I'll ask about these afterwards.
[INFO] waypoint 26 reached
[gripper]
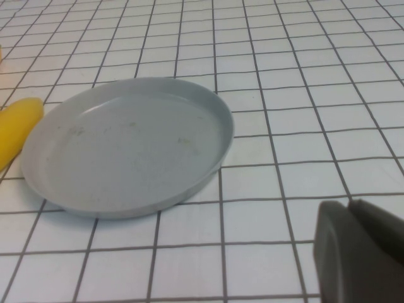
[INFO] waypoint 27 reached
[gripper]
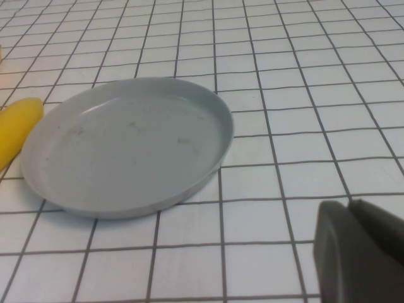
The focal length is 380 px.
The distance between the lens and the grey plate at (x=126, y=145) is 0.339m.
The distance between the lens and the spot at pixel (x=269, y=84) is 0.398m.
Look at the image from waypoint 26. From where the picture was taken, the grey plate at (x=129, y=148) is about 0.335m away.
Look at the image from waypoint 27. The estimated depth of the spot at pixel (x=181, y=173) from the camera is 0.306m.
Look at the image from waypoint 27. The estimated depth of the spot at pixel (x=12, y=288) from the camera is 0.244m.
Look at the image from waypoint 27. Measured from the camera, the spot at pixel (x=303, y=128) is 0.342m away.
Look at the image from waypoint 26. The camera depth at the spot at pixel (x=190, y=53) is 0.465m.
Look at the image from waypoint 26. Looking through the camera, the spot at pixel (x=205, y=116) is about 0.359m away.
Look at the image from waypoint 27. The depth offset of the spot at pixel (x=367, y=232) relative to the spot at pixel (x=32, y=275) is -0.157m.
